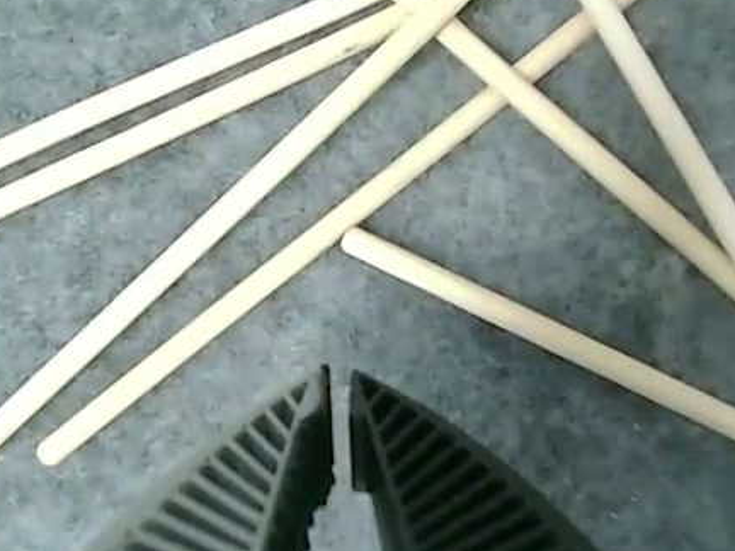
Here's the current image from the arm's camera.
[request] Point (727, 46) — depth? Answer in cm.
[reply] 15.9 centimeters
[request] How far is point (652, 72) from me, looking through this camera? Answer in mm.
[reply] 156 millimeters
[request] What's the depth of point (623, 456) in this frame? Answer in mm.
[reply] 151 millimeters
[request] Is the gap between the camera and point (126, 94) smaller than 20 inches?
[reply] yes
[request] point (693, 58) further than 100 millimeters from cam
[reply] yes
